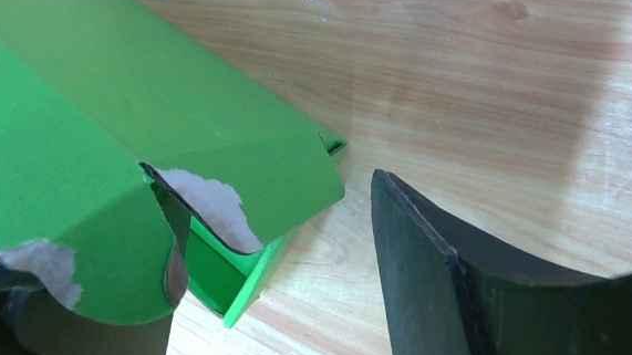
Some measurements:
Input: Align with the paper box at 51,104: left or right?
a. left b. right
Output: a.
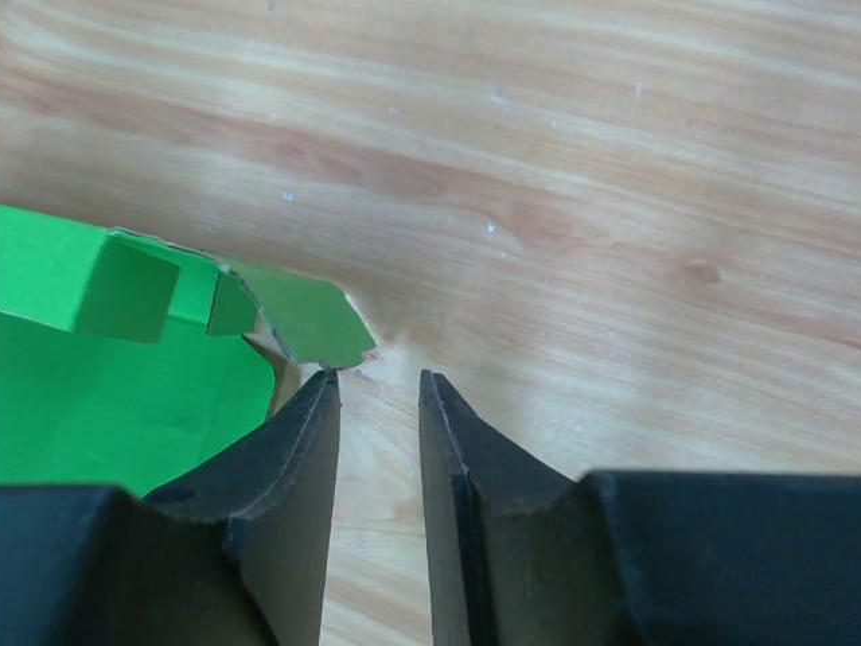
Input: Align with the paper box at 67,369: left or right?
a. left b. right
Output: a.
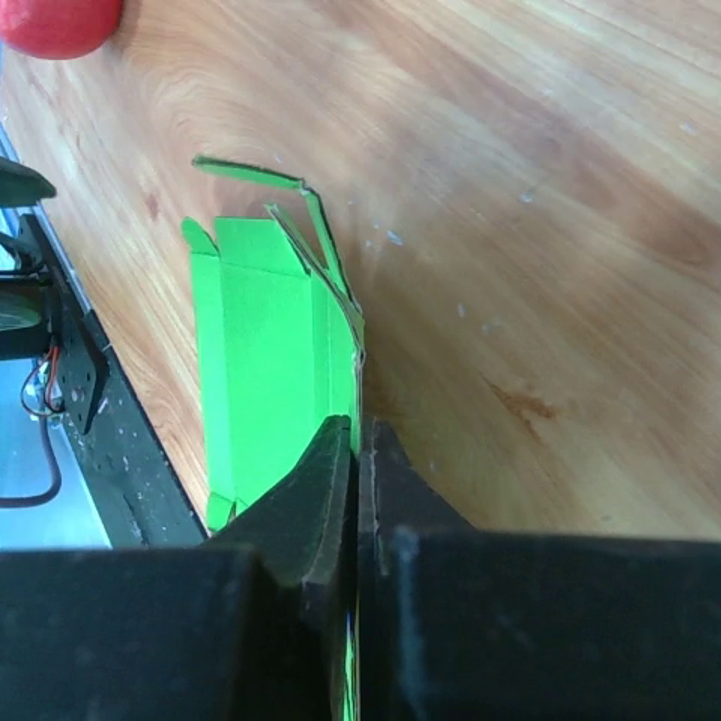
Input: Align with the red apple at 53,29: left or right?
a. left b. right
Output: a.
